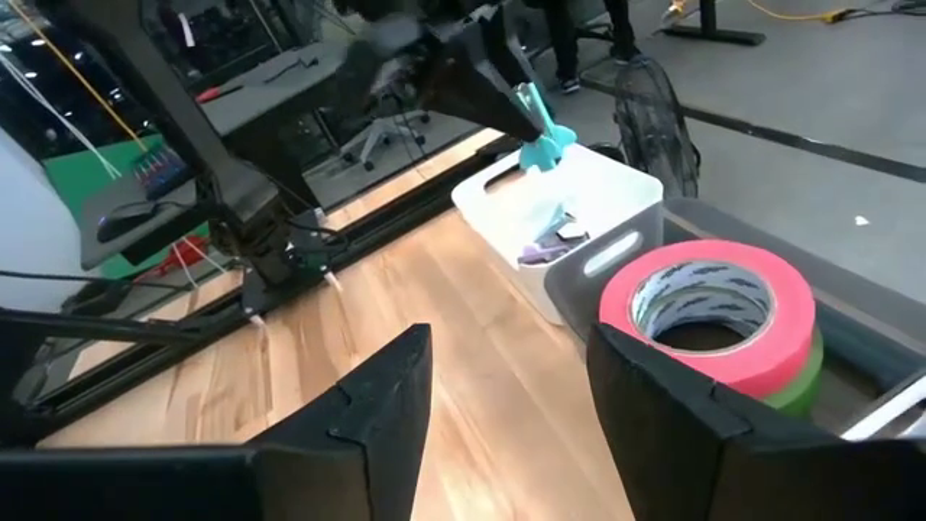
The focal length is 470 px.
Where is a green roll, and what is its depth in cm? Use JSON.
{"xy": [792, 400], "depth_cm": 25.0}
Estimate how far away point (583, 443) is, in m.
0.331
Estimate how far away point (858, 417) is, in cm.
20.8
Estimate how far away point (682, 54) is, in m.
2.910
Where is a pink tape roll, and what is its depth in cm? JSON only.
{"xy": [702, 281], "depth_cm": 32.1}
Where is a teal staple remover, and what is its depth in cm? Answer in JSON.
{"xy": [541, 152], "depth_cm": 30.4}
